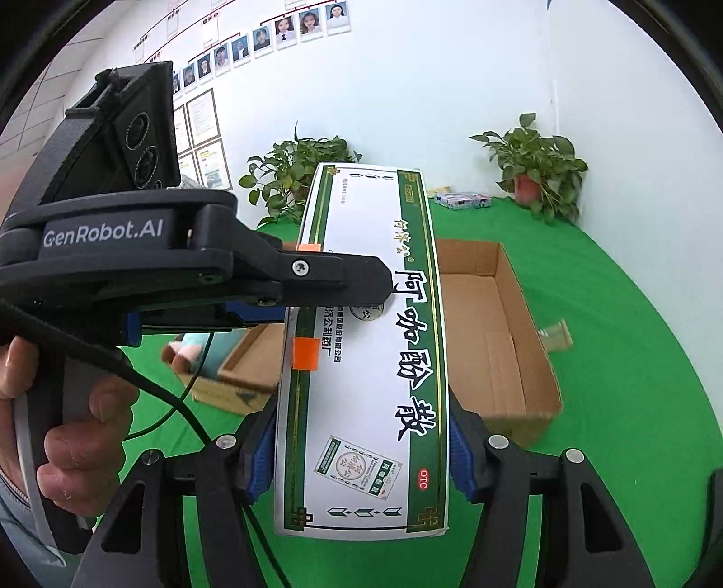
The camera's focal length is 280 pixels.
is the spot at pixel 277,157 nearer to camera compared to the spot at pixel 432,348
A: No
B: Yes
A: No
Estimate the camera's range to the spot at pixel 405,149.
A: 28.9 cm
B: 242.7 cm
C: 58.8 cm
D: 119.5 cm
D: 119.5 cm
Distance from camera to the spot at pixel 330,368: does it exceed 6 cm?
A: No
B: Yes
B: Yes
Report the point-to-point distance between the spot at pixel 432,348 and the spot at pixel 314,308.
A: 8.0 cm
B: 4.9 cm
B: 4.9 cm
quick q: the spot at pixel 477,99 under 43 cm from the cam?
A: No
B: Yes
A: No
